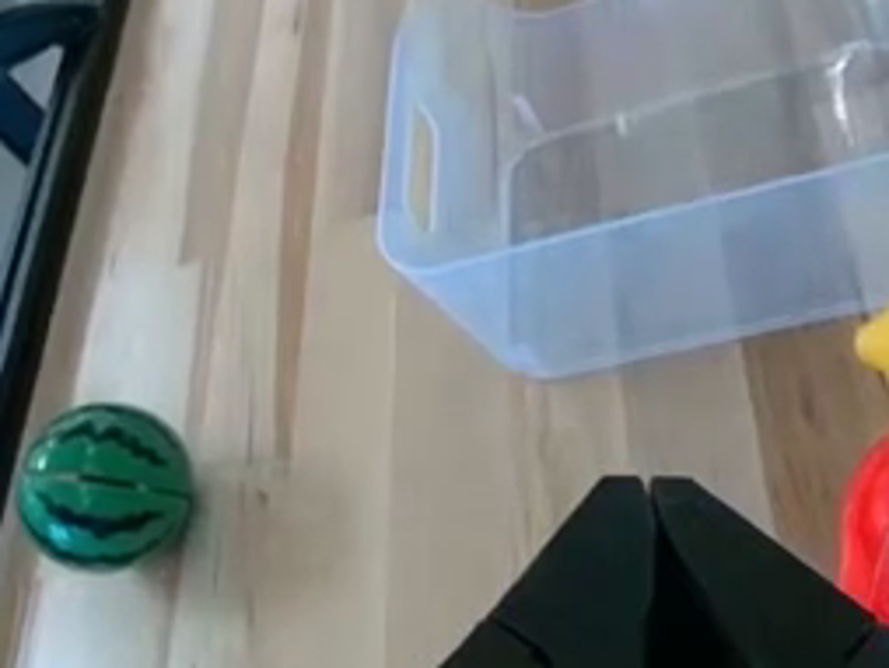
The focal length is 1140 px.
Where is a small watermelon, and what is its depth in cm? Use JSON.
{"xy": [106, 487], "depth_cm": 40.1}
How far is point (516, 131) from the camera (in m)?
0.491
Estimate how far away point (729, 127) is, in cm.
44.8
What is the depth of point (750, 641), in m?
0.072
